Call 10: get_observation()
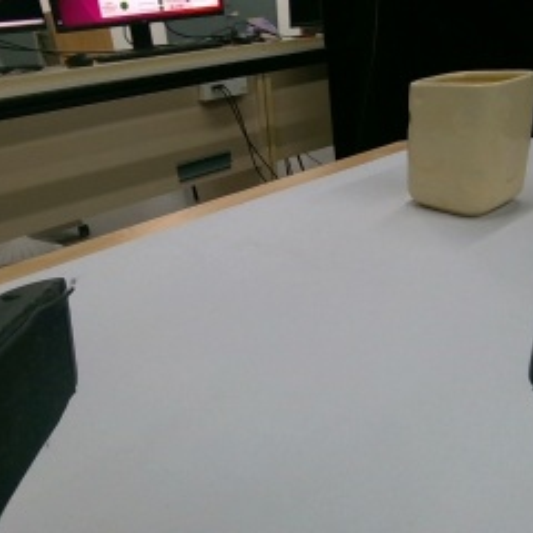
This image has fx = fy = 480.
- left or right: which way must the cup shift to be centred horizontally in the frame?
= left
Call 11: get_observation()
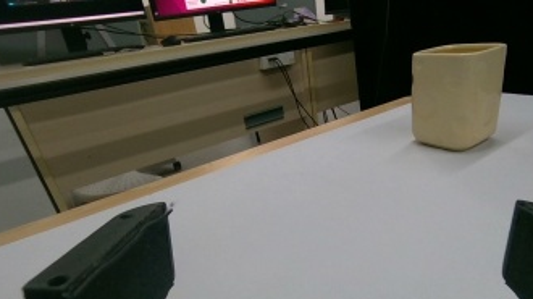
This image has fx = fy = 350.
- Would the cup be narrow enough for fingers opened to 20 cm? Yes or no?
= Yes
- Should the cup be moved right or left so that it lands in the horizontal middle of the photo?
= left
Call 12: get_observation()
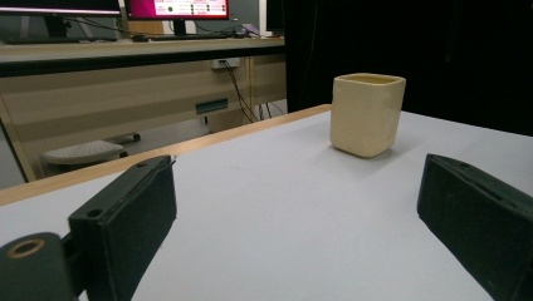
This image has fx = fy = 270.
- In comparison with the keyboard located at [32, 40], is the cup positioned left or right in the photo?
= right
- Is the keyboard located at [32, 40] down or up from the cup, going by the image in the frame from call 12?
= up
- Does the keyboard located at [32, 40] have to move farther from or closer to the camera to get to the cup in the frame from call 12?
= closer
